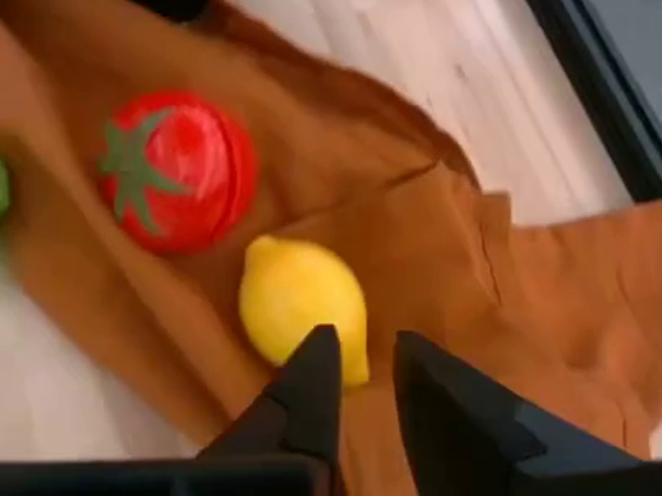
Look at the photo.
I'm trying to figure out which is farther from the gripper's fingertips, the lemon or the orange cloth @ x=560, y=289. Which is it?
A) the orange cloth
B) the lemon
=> A)
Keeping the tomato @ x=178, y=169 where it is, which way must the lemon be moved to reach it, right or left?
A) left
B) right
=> A)
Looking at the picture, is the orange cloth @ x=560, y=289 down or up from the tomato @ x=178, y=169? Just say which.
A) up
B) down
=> B)
